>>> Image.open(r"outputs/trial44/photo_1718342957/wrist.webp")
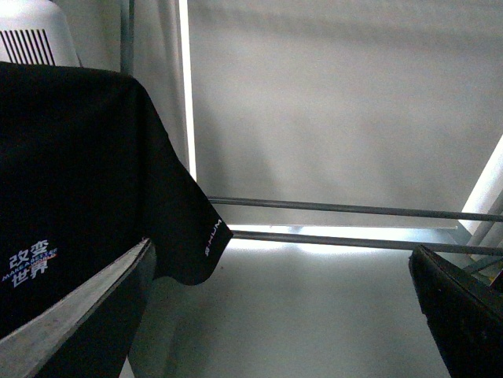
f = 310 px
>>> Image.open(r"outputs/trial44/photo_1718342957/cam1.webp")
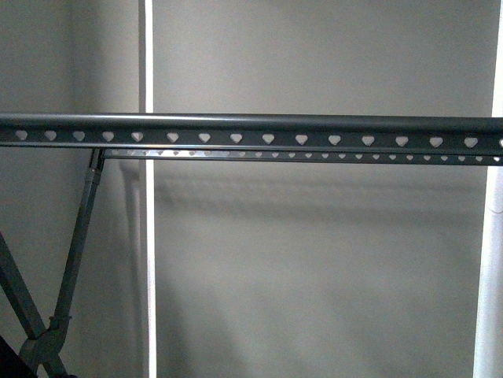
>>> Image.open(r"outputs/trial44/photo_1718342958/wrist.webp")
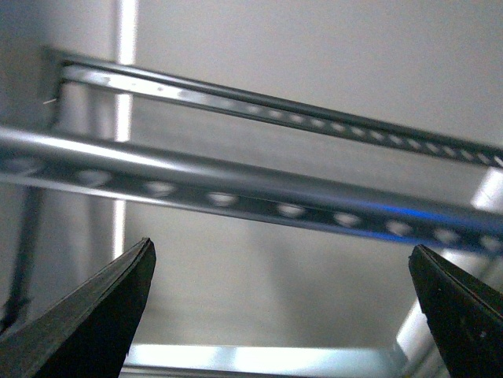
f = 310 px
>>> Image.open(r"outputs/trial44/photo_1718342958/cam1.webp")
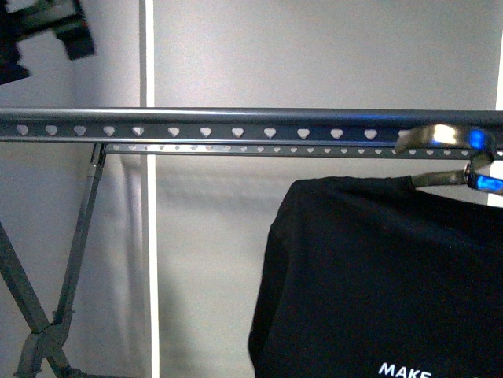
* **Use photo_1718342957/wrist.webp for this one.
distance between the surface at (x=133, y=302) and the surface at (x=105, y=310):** 0.014 m
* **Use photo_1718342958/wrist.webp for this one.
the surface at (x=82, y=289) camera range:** 0.072 m
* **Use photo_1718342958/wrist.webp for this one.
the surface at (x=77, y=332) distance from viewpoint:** 0.063 m
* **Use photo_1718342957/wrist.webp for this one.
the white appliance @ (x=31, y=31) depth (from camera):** 0.423 m
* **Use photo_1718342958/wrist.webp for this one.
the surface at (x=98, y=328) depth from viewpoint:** 0.070 m
